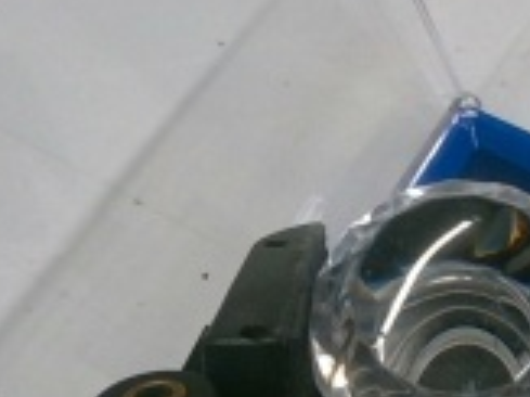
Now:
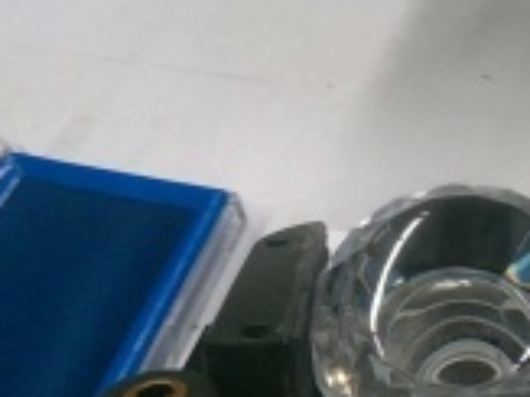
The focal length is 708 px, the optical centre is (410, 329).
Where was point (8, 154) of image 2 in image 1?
[460, 107]
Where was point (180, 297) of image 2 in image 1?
out of view
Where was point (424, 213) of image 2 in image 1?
moved
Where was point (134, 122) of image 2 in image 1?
out of view
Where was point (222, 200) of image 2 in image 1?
out of view
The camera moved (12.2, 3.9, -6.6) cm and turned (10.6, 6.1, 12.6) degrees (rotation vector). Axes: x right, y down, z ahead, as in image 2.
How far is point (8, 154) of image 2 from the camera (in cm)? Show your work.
In image 1: (460, 107)
Lens distortion: small
Corrected for the turn = (460, 107) rotated by (-10.6, -6.1, -12.6) degrees = (351, 246)
Shift in x = 351 − 8 = 343 px
Pixels from centre = 351 − 410 = -59 px
Depth = (focal length × move right − pixels from centre × move ahead) / shift = (708 × 12.2 − (-59) × (-6.6)) / 343 = (8637.6 − 389.4) / 343 = 8248.2 / 343 = 24.0 cm
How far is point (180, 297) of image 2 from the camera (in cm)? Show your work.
In image 1: out of view, so can't triangulate
Estimated depth ≈ 20.8 cm
